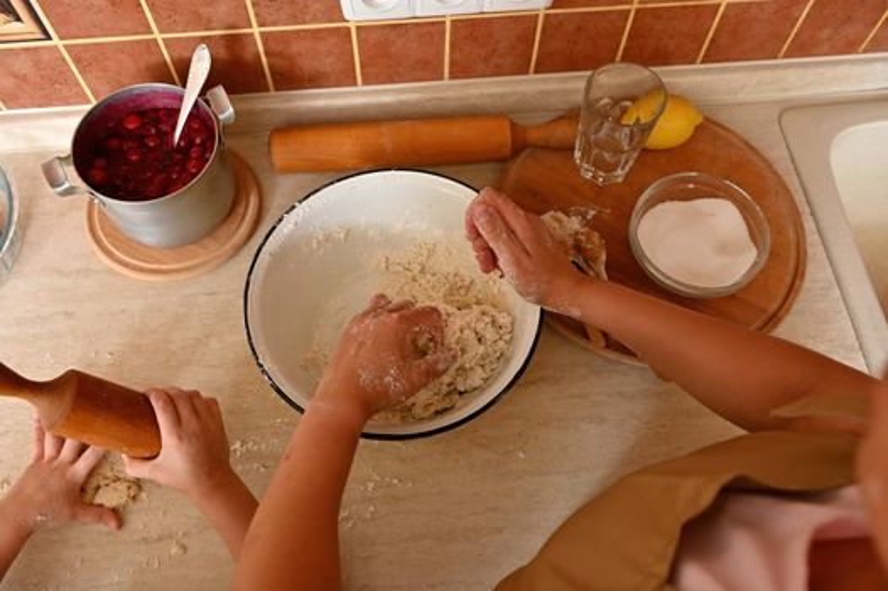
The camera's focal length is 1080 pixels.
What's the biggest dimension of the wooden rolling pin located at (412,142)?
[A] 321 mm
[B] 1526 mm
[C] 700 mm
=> [A] 321 mm
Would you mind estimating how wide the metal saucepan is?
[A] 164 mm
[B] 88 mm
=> [A] 164 mm
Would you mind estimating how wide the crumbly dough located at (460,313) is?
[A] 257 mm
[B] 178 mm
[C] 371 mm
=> [B] 178 mm
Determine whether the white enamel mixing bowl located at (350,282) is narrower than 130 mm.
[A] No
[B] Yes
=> [A] No
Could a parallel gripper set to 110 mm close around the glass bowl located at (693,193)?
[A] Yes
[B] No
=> [B] No
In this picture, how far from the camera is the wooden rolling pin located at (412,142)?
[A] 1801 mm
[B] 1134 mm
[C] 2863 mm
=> [B] 1134 mm
